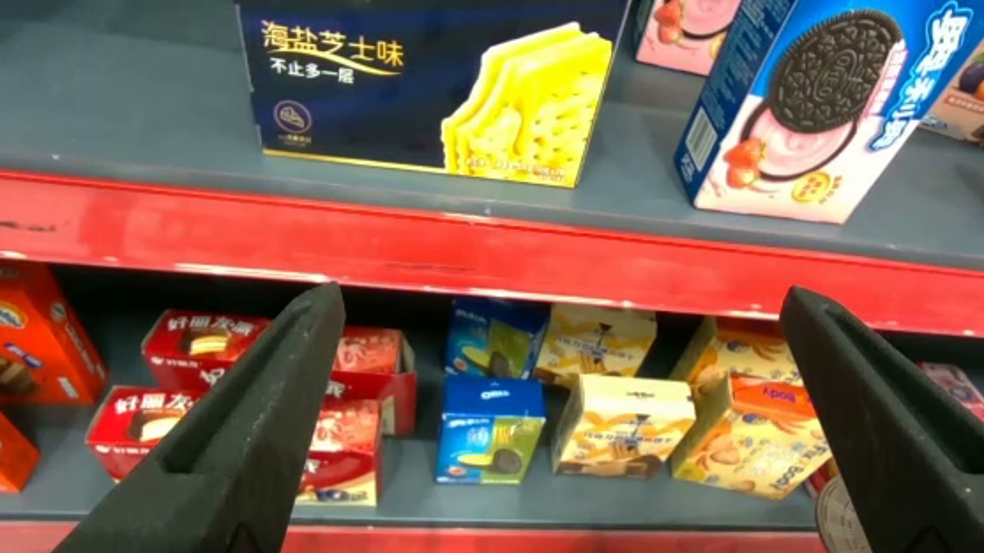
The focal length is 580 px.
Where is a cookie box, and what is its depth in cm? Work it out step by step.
Position in the image: (628, 414)
Endpoints: (559, 423), (686, 431)
Apparent size = √((686 - 559)² + (431 - 423)²) = 127 px
True size ≈ 12.2 cm
Distance from the camera = focal length × true size / apparent size = 580 × 12.2 / 127 = 55.7 cm
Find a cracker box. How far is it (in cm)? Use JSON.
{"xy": [832, 71], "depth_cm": 24.5}
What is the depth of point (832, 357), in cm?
10.4
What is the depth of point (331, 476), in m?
0.49
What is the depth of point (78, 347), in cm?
52.3
